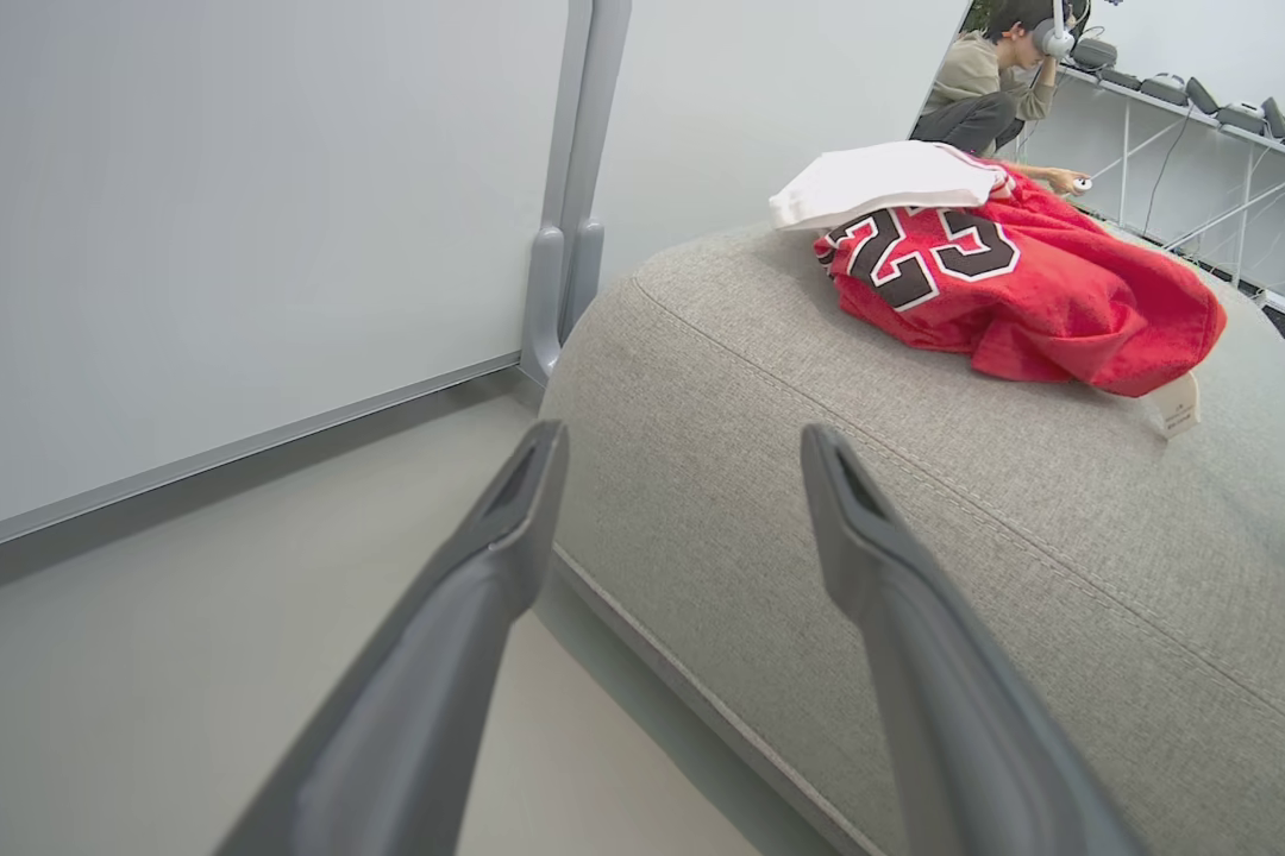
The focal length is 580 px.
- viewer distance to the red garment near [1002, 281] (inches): 11.5
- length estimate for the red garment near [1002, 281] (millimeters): 185
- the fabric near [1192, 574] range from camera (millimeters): 250
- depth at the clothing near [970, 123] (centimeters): 194.2
